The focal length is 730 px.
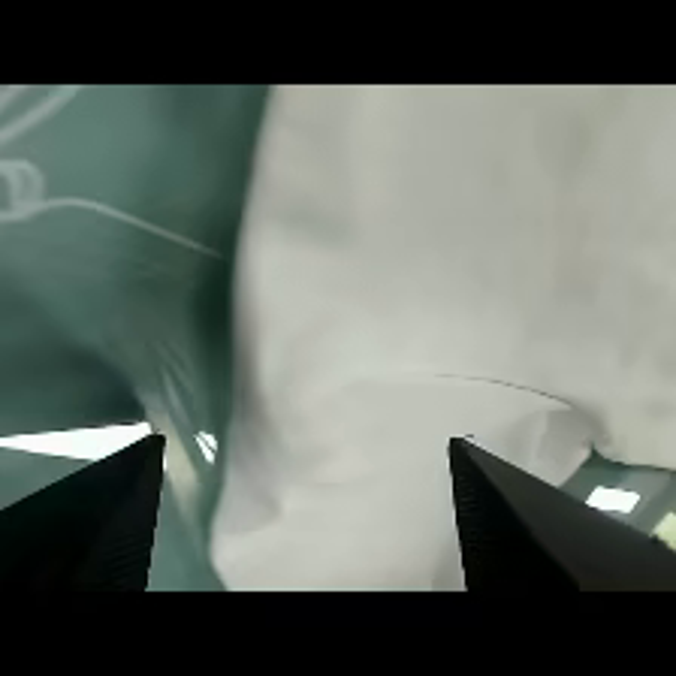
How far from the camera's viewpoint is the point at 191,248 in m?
0.16

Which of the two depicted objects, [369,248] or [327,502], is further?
[327,502]

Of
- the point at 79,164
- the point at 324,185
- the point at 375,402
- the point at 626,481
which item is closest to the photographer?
the point at 79,164

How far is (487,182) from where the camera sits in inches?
7.88

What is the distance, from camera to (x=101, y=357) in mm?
162

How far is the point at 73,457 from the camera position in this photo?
0.566ft

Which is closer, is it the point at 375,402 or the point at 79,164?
the point at 79,164

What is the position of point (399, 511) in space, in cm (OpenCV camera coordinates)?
(3.2, 6.2, 27.6)

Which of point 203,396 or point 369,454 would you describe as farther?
point 369,454

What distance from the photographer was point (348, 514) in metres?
0.26

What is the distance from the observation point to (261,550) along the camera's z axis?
238 mm

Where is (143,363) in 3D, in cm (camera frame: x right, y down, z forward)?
(-4.0, 0.3, 16.9)

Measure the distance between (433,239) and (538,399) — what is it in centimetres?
11.8

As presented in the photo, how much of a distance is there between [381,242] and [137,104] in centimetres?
7.7

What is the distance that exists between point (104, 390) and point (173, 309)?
0.082 feet

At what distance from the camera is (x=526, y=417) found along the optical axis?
0.29 m

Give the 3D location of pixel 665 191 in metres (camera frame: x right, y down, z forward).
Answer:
(0.125, -0.056, 0.258)

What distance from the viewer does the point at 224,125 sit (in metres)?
0.15

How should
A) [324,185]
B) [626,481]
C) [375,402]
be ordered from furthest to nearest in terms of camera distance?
[626,481]
[375,402]
[324,185]

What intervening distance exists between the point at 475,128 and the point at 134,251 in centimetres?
9.3

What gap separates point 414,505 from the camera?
11.01 inches

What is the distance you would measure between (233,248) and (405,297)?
62 mm

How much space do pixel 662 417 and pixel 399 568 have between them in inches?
7.06
